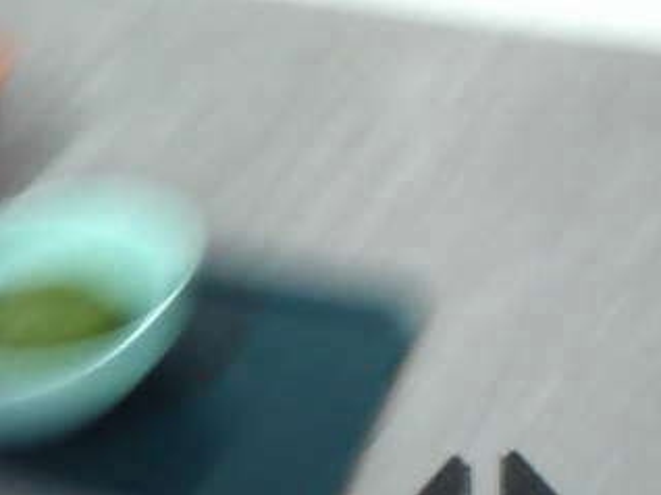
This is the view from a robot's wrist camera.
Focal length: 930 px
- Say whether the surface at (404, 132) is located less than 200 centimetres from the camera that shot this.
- yes
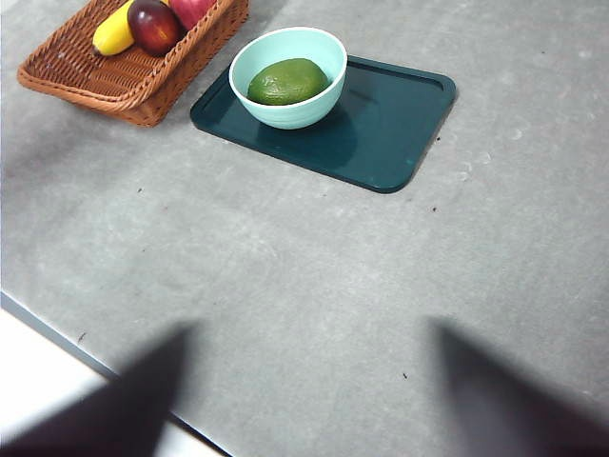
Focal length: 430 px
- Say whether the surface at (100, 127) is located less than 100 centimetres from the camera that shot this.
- yes
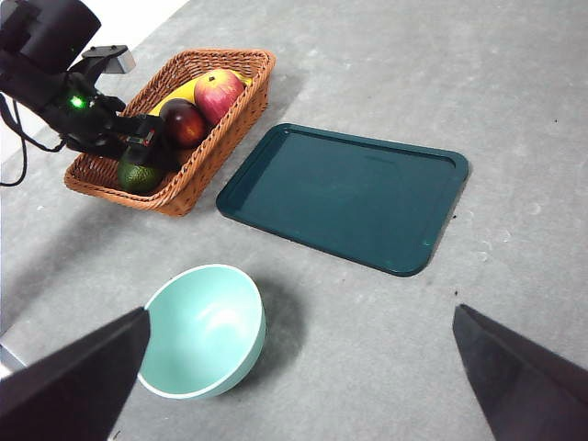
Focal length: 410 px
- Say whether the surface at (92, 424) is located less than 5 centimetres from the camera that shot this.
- no
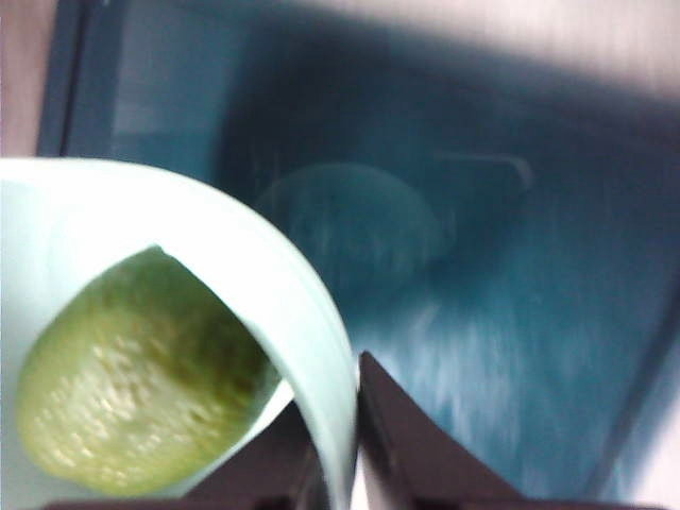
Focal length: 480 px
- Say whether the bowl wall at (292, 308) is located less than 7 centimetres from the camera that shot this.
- no
